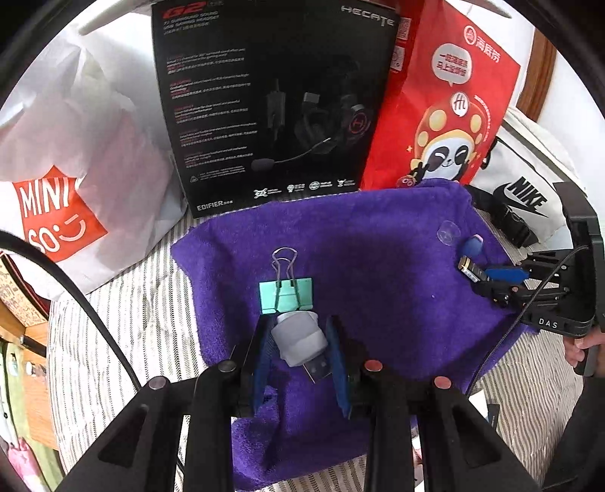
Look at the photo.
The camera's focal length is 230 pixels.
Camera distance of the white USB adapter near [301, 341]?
~4.0in.

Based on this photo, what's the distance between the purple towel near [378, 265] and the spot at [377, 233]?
~1.6in.

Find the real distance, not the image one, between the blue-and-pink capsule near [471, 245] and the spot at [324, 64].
~9.5in.

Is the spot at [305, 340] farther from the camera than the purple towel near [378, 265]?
No.

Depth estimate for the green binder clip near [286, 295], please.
~7.2in.

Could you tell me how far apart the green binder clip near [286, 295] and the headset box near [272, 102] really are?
~6.5in.

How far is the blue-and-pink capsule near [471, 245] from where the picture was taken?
~8.4in.

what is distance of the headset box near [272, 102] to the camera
~6.5in.

